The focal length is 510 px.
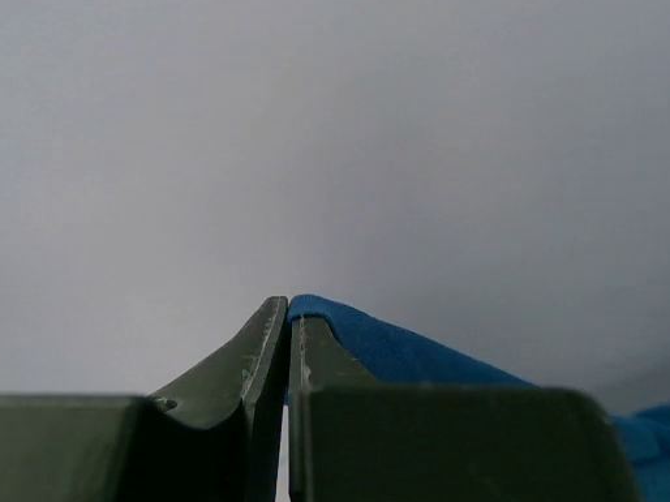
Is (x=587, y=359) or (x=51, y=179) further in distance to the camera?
(x=587, y=359)

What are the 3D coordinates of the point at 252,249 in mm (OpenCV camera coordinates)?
(-51, -1, 311)

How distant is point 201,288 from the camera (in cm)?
31.6

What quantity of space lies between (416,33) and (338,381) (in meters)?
0.248

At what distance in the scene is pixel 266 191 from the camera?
0.301 m

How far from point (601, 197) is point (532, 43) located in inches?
3.97

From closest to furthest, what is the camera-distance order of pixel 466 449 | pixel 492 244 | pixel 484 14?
pixel 466 449 → pixel 484 14 → pixel 492 244

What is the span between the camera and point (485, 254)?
32.0 centimetres

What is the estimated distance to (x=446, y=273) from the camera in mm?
322

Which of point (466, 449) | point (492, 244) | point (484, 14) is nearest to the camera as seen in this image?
point (466, 449)

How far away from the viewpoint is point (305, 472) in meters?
0.031

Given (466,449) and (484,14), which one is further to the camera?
(484,14)

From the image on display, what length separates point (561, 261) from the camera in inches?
12.74

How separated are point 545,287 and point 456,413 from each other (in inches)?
12.63

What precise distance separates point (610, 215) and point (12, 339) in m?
0.386

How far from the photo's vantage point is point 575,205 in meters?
0.314

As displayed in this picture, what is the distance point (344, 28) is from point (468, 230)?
13.9 cm

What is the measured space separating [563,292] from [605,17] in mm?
162

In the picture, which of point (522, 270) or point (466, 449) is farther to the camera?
point (522, 270)

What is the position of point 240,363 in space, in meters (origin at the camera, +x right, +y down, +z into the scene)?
(-0.017, 0.021, 0.093)

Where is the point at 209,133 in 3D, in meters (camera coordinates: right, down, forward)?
(-0.072, -0.067, 0.289)

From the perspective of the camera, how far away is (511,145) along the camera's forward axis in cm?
30.2

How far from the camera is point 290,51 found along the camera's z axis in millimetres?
280
